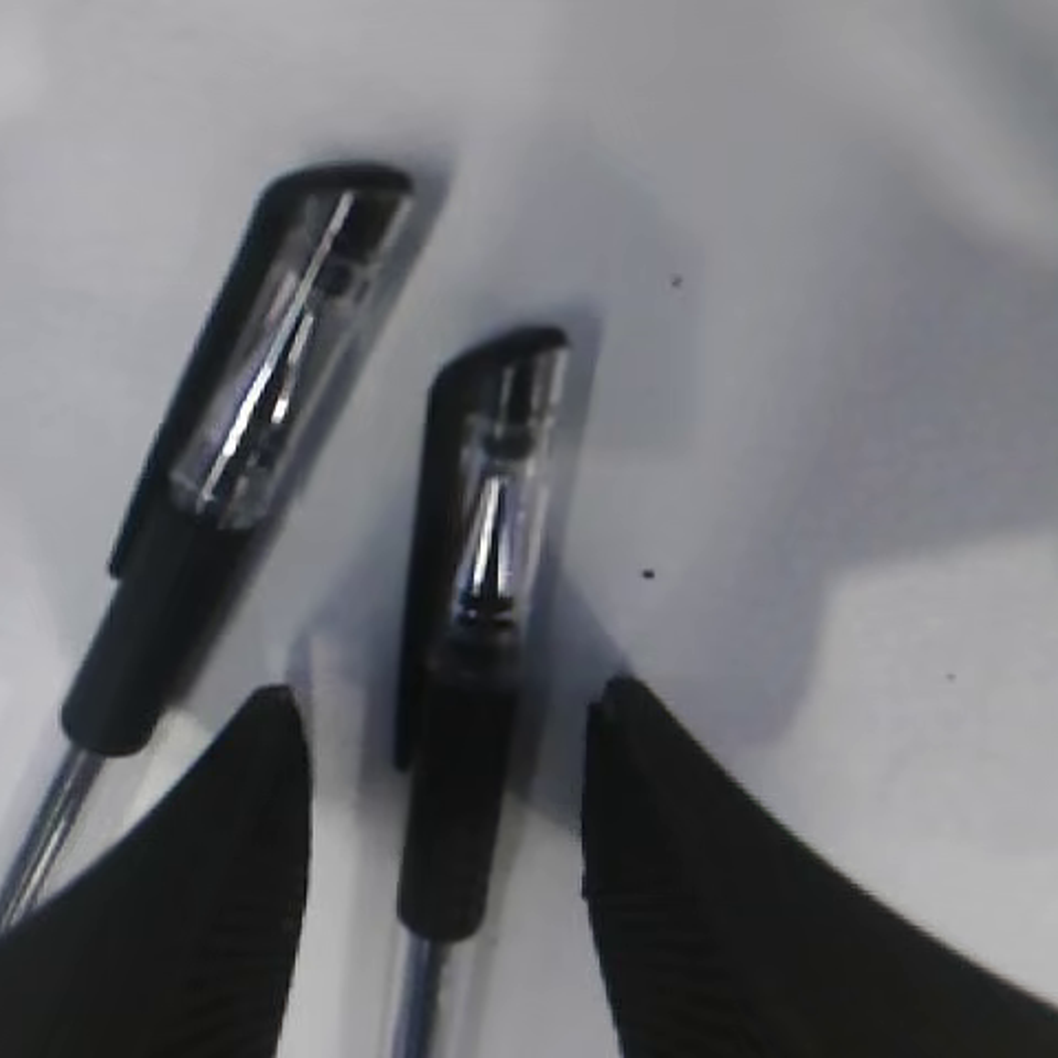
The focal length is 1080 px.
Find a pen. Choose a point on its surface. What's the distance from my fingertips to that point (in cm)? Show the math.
Where the fingertips would meet: at (441, 714), depth ~ 12.1 cm
Pen: at (481, 501), depth ~ 10.5 cm
Ahead = object depth - fingertip depth = 10.5 - 12.1 = -1.6 cm
Right of the fingertips ~ 0.4 cm
Down from the fingertips ~ -2.4 cm
Straight-line distance = sqrt(ahead**2 + right**2 + down**2) = sqrt((-1.6)**2 + 0.4**2 + (-2.4)**2) = 2.9 cm
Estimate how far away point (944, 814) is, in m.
0.120
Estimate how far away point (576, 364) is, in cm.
10.8
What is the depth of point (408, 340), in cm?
10.9
